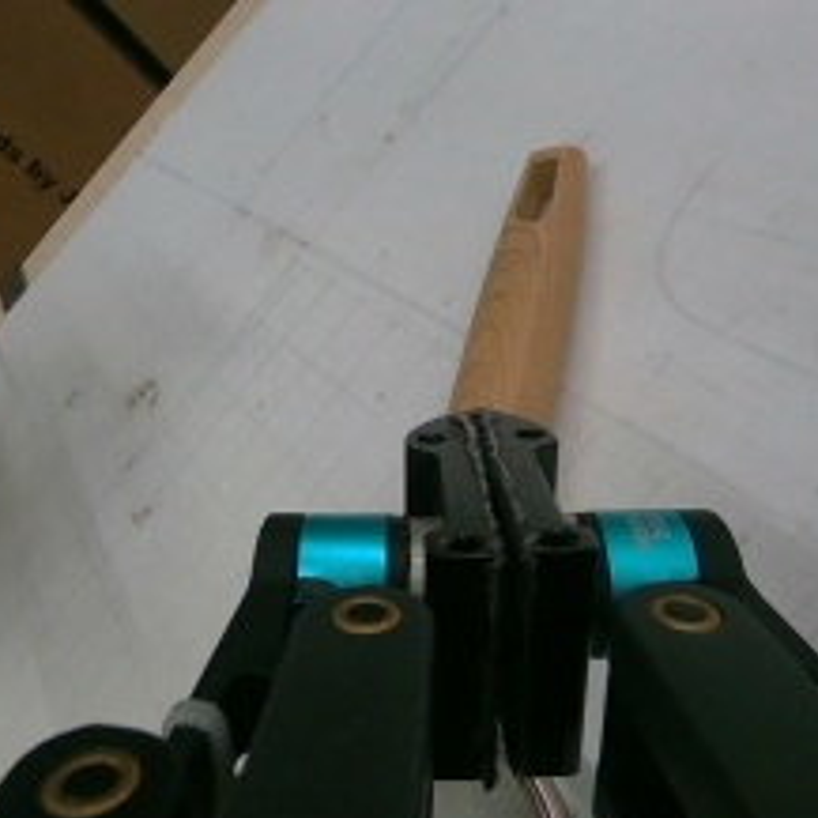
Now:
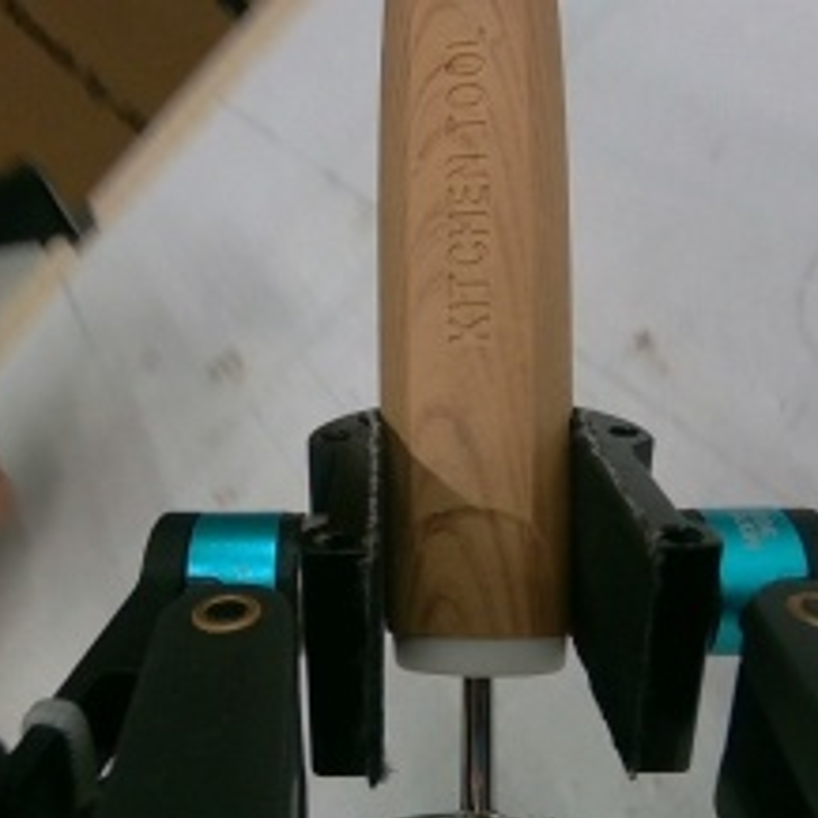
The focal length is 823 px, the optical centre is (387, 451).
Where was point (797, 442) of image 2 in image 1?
[663, 386]
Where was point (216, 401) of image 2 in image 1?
[134, 427]
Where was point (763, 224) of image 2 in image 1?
[625, 199]
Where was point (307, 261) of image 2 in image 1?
[219, 288]
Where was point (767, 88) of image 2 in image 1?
[623, 84]
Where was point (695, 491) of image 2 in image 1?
[578, 447]
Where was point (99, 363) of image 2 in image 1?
[24, 408]
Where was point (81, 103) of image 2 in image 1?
[25, 193]
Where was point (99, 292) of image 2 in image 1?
[25, 342]
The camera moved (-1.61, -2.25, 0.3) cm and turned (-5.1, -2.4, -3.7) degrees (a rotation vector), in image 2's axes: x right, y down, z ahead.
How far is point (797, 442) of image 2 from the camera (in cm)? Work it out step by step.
In image 1: (663, 386)
Lens distortion: small
Corrected for the turn = (663, 386) rotated by (5.1, 2.4, 3.7) degrees = (711, 330)
Shift in y = 330 - 442 = -112 px
Pixels from centre = 330 - 451 = -121 px
Depth = (focal length * move down - pixels from centre * move ahead) / shift = (823 * (-2.25) - (-121) * 0.3) / (-112) = (-1851.75 - (-36.3)) / (-112) = -1815.45 / (-112) = 16.2 cm
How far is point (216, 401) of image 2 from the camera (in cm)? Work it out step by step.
In image 1: (134, 427)
Lens distortion: small
Corrected for the turn = (134, 427) rotated by (5.1, 2.4, 3.7) degrees = (174, 339)
Shift in y = 339 - 401 = -62 px
Pixels from centre = 339 - 451 = -112 px
Depth = (focal length * move down - pixels from centre * move ahead) / shift = (823 * (-2.25) - (-112) * 0.3) / (-62) = (-1851.75 - (-33.6)) / (-62) = -1818.15 / (-62) = 29.3 cm
